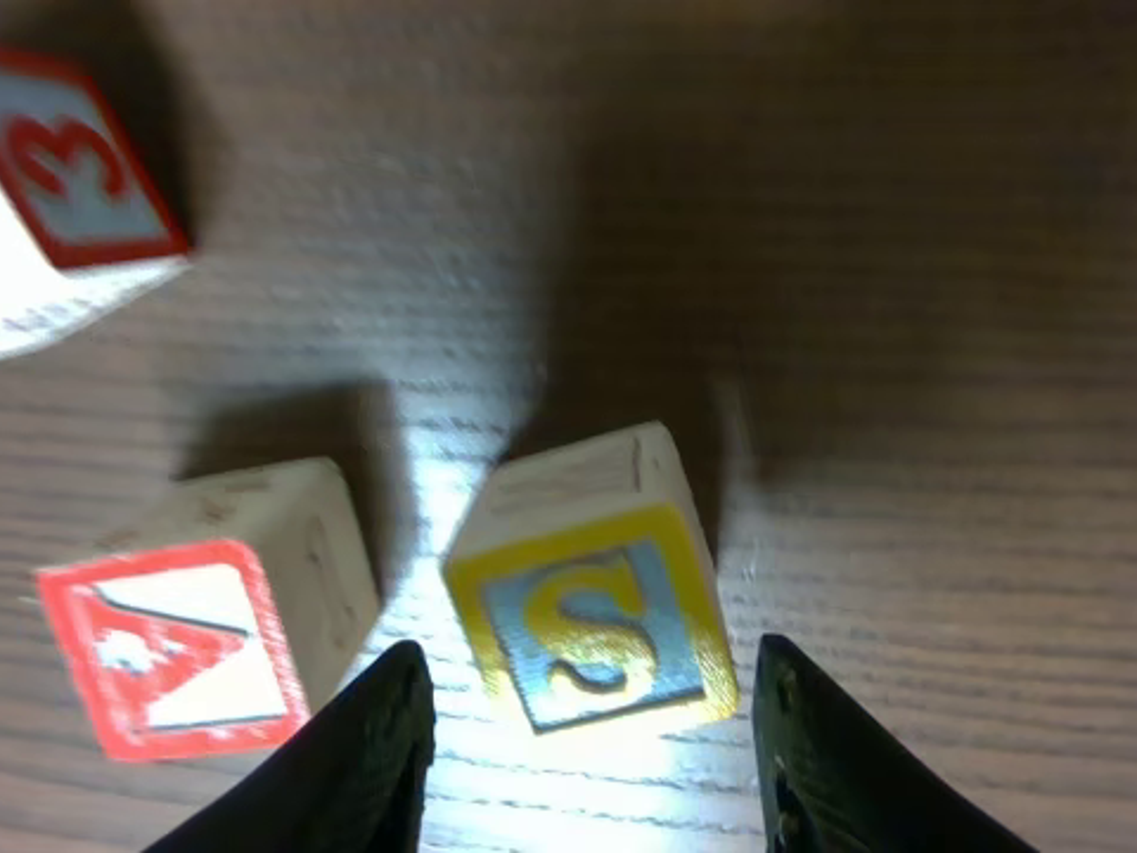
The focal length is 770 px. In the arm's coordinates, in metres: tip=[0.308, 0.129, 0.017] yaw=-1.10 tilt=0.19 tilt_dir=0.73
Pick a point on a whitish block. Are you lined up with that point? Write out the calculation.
Whitish block: at (576, 572)
Spot straight below the gripper: (576, 705)
Gap right in the image ~ 0.000 m
Gap up in the image ~ 0.018 m
Image right, in the arm's axes = (cos(yaw), sin(yaw)) = (cos(-1.10), sin(-1.10)) = (0.454, -0.891)
Image up, in the arm's axes = (-sin(yaw), cos(yaw)) = (0.891, 0.454)
Move = gap right * image right + gap up * image up = 0.000 * (0.454, -0.891) + 0.018 * (0.891, 0.454) = (0.016, 0.008) m
Target = tip + move = (0.308, 0.129) + (0.016, 0.008) = (0.324, 0.137) m
Distance to move = sqrt(0.016**2 + 0.008**2) = 0.018 m
Lined up (within 0.02 m)? 0.018 < 0.02, so yes
